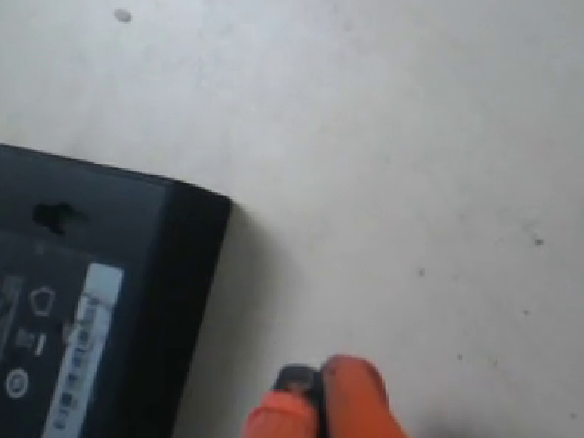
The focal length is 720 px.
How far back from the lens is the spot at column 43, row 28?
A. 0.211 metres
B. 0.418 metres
A.
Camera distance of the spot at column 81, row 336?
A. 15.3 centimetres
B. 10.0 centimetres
A.
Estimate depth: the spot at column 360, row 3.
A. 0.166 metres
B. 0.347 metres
A.
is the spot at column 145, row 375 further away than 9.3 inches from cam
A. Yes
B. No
B.
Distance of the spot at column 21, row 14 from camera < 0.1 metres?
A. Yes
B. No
B.
